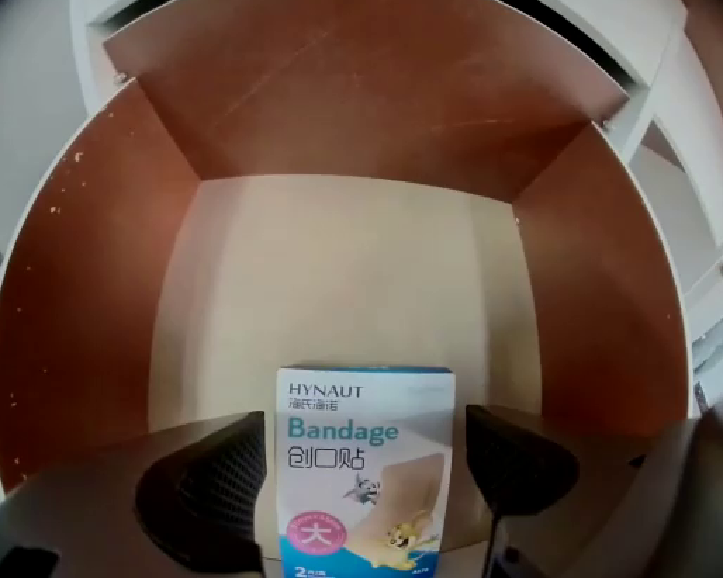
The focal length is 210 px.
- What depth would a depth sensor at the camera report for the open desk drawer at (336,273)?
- About 12.3 cm.
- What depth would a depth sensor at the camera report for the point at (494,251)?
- About 13.2 cm.
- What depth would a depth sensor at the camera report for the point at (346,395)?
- About 9.4 cm.
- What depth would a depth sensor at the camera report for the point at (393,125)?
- About 10.9 cm.
